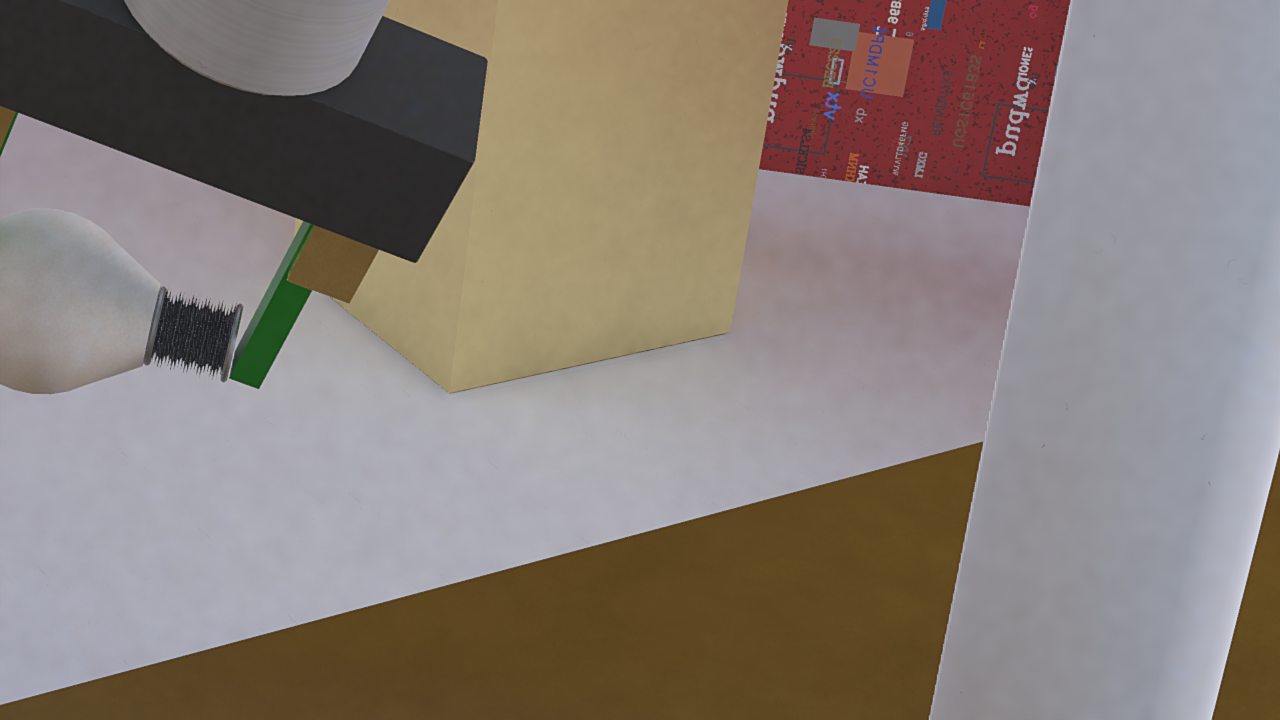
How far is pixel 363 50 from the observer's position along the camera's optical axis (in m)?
0.736

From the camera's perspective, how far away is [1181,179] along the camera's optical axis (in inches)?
22.72

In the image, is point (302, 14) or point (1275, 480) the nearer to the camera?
point (302, 14)

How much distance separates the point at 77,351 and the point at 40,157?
2.357 meters

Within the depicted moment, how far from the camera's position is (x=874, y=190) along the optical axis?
3.353 meters

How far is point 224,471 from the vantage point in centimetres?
250.9

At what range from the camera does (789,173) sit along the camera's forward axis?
3.363m

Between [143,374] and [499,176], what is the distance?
0.408 m

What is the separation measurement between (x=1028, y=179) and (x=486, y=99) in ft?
3.359

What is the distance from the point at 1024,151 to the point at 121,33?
2707mm

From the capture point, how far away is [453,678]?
107.6 cm

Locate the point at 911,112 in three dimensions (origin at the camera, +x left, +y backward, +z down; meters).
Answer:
(-0.338, -3.323, -0.308)

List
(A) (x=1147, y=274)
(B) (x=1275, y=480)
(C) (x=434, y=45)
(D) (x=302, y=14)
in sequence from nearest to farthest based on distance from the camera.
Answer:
(A) (x=1147, y=274), (D) (x=302, y=14), (C) (x=434, y=45), (B) (x=1275, y=480)

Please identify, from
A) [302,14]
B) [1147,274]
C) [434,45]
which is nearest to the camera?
[1147,274]

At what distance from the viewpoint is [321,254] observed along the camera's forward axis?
78.6 cm

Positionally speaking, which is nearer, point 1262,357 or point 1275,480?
point 1262,357

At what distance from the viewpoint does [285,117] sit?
733mm

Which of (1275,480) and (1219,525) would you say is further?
(1275,480)

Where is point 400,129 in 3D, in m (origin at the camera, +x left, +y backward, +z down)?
(0.066, -0.737, -0.064)

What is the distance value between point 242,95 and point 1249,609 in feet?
2.131

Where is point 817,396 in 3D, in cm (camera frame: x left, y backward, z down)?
(-18.8, -282.2, 3.9)

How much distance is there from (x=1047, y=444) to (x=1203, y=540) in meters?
0.043

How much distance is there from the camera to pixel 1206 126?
571 millimetres
